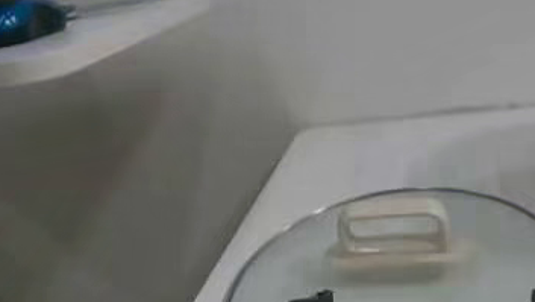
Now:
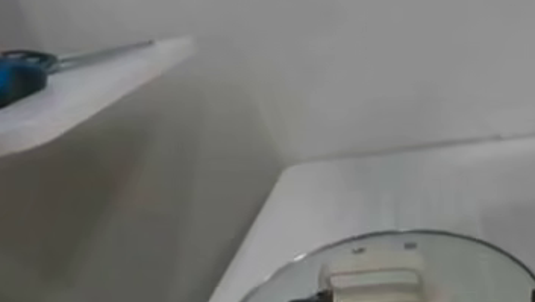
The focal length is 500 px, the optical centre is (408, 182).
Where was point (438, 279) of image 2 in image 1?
[456, 234]
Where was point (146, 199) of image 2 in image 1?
[159, 161]
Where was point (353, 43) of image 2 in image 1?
[372, 4]
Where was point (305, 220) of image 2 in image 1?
[320, 179]
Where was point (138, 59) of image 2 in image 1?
[158, 8]
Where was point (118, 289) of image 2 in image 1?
[131, 251]
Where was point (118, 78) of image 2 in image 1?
[139, 21]
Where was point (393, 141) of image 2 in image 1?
[408, 107]
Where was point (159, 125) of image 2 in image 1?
[175, 85]
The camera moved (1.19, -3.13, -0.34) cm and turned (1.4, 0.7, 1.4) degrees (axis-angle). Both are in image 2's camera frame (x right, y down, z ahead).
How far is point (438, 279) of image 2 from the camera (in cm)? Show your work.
Same point in image 1: (456, 234)
Lens distortion: small
With the camera's turn undone = (456, 234) rotated by (-1.4, -0.7, -1.4) degrees = (451, 245)
Parallax in y = 245 - 279 = -34 px
Pixels from centre = 245 - 182 = 63 px
Depth = (focal length × move down - pixels from centre × move ahead) / parallax = (500 × (-3.13) - 63 × (-0.34)) / (-34) = (-1565 - (-21.42)) / (-34) = -1543.58 / (-34) = 45.4 cm
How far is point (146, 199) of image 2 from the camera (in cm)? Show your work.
Same point in image 1: (159, 161)
Lens distortion: small
With the camera's turn undone = (159, 161) rotated by (-1.4, -0.7, -1.4) degrees = (151, 179)
Parallax in y = 179 - 199 = -20 px
Pixels from centre = 179 - 182 = -3 px
Depth = (focal length × move down - pixels from centre × move ahead) / parallax = (500 × (-3.13) - (-3) × (-0.34)) / (-20) = (-1565 - 1.02) / (-20) = -1566.02 / (-20) = 78.3 cm
